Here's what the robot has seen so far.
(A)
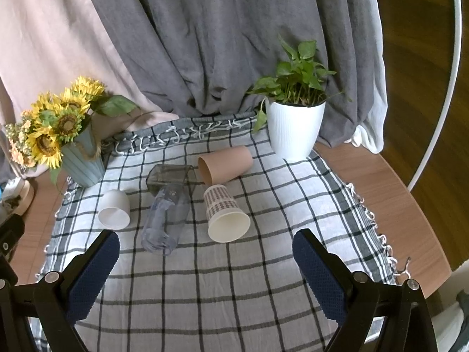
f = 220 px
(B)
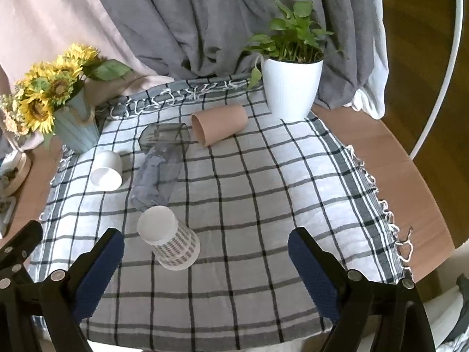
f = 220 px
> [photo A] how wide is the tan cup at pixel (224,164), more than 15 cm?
no
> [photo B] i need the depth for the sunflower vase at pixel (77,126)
46.6 cm
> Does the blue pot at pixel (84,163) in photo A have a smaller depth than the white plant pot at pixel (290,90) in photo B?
no
